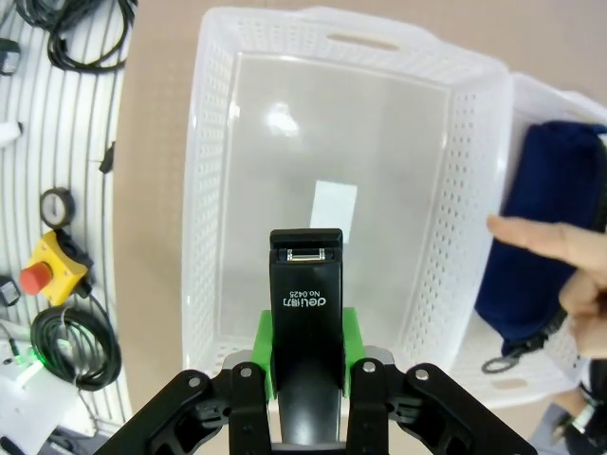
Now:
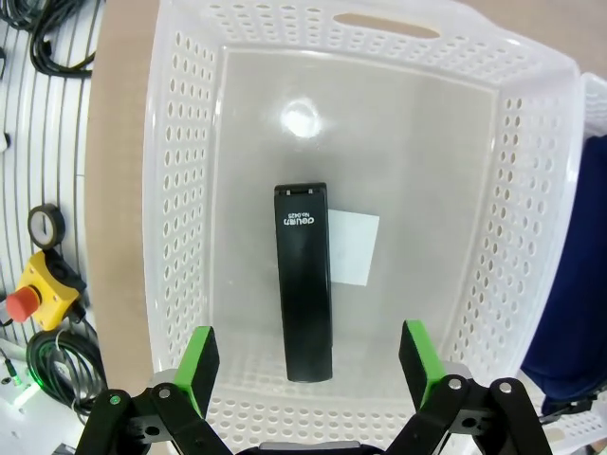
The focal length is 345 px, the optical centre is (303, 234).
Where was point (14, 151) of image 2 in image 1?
[27, 139]
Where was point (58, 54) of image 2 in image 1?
[73, 51]
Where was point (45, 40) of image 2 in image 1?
[61, 38]
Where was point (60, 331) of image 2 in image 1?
[65, 308]
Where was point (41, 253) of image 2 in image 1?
[52, 232]
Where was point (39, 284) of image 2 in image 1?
[51, 261]
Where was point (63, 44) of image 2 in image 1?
[78, 42]
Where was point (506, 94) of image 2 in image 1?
[457, 92]
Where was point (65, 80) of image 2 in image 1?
[80, 75]
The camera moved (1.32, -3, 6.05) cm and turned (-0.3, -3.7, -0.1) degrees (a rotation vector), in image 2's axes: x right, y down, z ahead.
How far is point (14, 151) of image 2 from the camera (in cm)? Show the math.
Match in image 1: (27, 139)
Lens distortion: too large to triangulate
Estimated depth ≈ 34.3 cm
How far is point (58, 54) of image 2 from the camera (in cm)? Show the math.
Match in image 1: (73, 51)
Lens distortion: too large to triangulate
Estimated depth ≈ 31.0 cm
